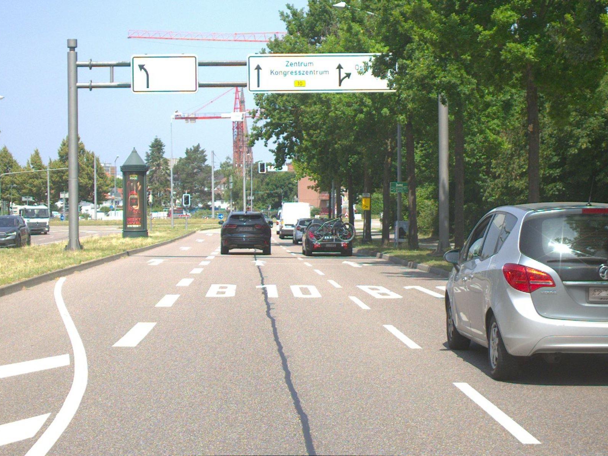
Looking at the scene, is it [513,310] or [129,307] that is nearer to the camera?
[513,310]

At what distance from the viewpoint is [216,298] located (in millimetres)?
22620

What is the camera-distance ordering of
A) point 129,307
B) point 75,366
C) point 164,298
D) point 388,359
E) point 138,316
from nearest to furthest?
point 75,366 < point 388,359 < point 138,316 < point 129,307 < point 164,298

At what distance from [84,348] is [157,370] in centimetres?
209

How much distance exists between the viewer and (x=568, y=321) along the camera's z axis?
10.5 metres

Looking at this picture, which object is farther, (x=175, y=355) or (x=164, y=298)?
(x=164, y=298)

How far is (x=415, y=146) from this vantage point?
187ft

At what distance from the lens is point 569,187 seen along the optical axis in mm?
52796

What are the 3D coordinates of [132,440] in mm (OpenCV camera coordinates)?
(-1139, 1402, 8615)

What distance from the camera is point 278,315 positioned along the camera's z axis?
1913cm

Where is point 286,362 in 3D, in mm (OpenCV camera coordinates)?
(-175, 1356, 13242)

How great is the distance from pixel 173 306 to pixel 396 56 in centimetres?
1974

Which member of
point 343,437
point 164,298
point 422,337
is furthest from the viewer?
point 164,298

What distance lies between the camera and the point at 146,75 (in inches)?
1695

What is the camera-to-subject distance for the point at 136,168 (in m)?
77.3

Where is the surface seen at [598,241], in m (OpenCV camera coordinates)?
(2.38, 0.10, 10.57)

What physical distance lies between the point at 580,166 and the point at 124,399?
133 feet

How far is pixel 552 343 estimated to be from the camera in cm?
1049

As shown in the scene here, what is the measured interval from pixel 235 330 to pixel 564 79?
13102 millimetres

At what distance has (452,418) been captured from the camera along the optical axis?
383 inches

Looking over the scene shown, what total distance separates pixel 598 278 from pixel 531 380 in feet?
3.36

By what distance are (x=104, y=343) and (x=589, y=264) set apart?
21.3ft

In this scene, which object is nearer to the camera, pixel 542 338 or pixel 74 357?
pixel 542 338
